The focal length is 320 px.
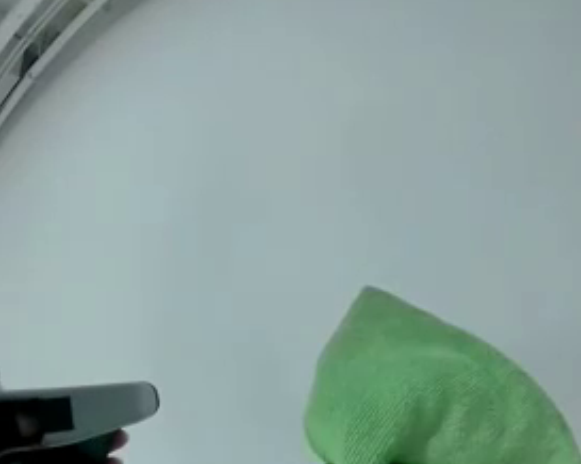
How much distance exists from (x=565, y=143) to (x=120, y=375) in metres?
1.223

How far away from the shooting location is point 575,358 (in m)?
0.381

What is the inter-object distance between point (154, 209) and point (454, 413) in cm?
91.4

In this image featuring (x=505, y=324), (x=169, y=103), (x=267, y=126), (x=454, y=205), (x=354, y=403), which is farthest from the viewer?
(x=169, y=103)

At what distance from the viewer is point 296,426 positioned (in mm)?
586

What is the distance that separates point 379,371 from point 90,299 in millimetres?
1107

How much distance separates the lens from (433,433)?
0.084 metres

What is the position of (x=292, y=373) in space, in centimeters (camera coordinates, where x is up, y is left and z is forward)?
(-28.4, 0.4, 61.4)

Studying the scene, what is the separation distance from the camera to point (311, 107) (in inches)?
28.61

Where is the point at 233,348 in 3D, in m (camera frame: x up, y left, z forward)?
(-0.250, 0.135, 0.690)

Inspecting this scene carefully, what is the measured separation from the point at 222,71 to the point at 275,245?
0.528 m

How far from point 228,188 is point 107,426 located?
63.1 cm

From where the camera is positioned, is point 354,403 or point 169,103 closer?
point 354,403

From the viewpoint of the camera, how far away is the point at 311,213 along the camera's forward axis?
667 mm

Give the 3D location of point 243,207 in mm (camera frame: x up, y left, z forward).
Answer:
(55, 104, 748)

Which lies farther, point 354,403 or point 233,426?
point 233,426

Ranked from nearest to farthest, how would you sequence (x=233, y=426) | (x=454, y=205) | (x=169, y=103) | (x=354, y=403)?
1. (x=354, y=403)
2. (x=454, y=205)
3. (x=233, y=426)
4. (x=169, y=103)

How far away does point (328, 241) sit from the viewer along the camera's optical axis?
63.7 cm

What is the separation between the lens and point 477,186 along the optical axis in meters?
0.531

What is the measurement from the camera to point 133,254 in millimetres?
898

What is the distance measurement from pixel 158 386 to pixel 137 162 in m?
0.630

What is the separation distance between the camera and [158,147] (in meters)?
0.932

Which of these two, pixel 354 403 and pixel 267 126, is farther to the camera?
pixel 267 126
